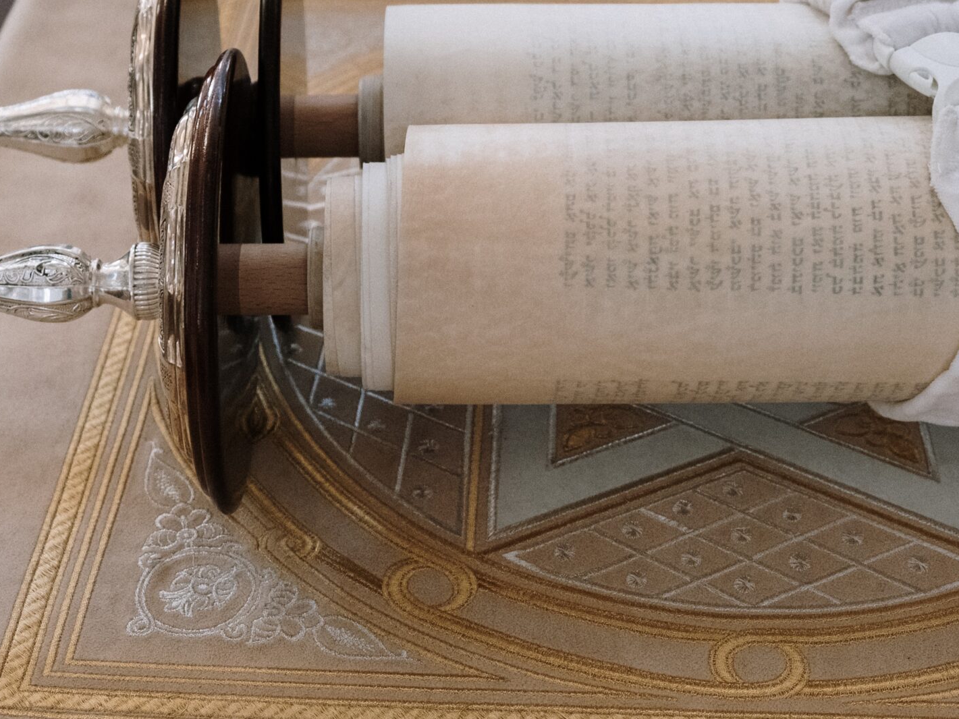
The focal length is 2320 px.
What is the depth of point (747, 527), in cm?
120.0
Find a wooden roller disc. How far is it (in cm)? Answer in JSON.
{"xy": [194, 290], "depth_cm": 107.2}
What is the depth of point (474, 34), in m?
1.273
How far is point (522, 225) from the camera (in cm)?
113.6
